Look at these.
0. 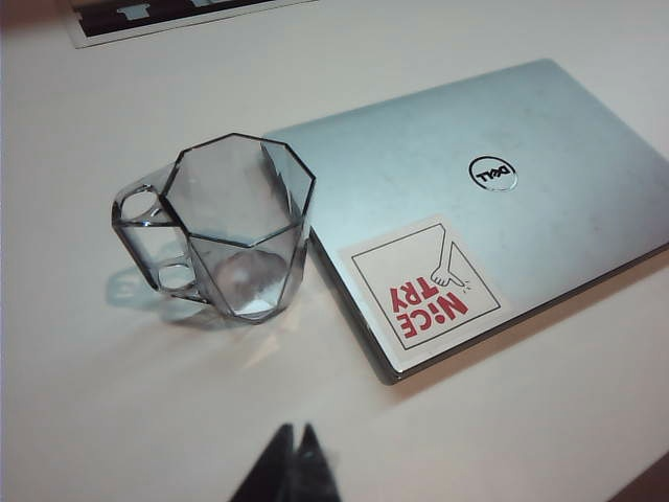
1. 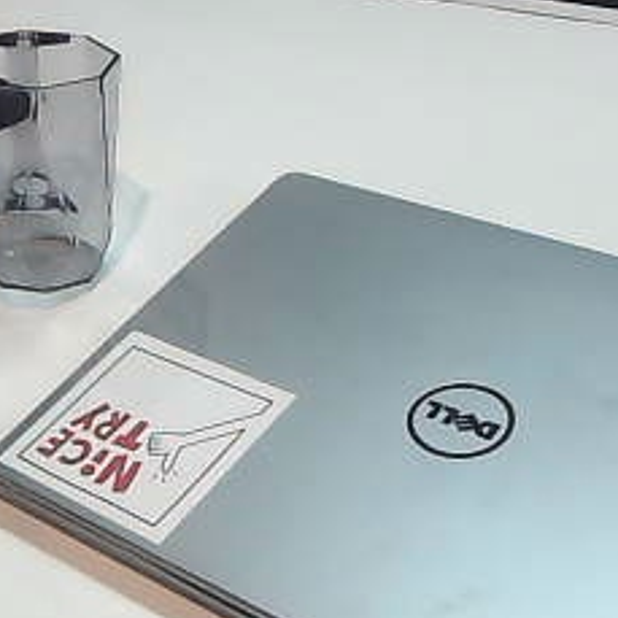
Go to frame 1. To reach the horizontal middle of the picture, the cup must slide right.
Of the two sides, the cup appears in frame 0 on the left.
